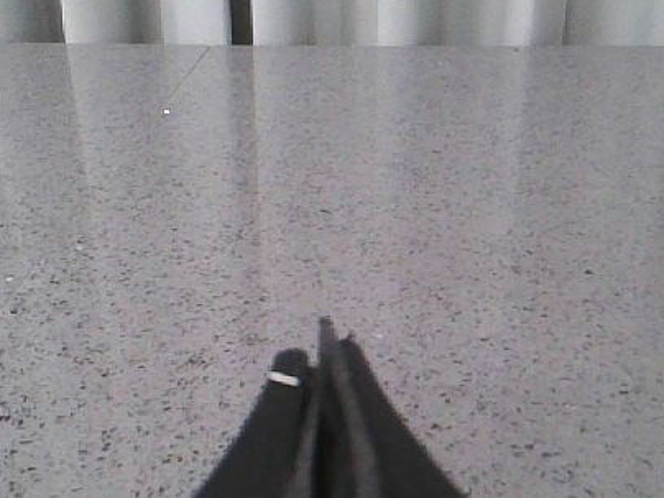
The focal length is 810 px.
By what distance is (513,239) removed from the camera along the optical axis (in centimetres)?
37.2

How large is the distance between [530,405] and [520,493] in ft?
0.132

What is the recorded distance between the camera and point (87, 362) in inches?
11.27

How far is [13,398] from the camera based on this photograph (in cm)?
26.8

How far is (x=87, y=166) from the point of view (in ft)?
1.486

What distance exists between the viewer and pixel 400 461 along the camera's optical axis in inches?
3.32

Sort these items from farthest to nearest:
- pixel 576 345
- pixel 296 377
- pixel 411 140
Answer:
pixel 411 140 > pixel 576 345 > pixel 296 377

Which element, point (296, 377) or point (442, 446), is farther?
point (442, 446)

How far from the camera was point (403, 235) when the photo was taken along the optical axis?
37.4 centimetres

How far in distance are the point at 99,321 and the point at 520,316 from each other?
16.0cm

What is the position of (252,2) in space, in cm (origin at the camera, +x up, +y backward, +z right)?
(22.3, -71.7, -7.2)

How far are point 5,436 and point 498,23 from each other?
582mm

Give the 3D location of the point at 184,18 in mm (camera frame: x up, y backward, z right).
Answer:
(211, -728, -135)

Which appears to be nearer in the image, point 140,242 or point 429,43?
point 140,242

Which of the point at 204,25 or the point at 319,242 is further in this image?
the point at 204,25

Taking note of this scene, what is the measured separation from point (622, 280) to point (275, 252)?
146 mm

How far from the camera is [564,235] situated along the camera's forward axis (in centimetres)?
37.6

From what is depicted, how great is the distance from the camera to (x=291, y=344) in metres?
0.296

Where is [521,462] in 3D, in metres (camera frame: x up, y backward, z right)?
(-0.062, -0.244, 0.055)

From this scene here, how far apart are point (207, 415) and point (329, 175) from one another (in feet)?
0.677

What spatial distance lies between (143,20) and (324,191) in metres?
0.418

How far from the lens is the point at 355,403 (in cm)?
9.6

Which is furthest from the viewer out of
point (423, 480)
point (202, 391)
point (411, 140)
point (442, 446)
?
point (411, 140)
